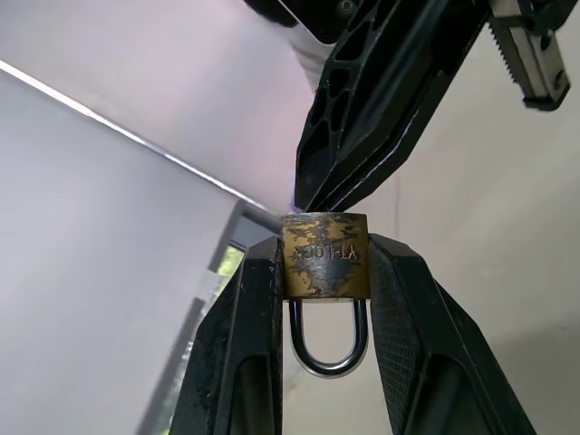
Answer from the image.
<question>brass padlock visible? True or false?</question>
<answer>True</answer>
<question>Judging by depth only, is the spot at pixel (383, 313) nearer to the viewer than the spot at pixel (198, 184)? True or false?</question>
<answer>True</answer>
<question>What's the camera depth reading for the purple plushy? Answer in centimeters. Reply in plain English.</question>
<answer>This photo doesn't show any purple plushy.</answer>
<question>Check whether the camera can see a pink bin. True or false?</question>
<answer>False</answer>
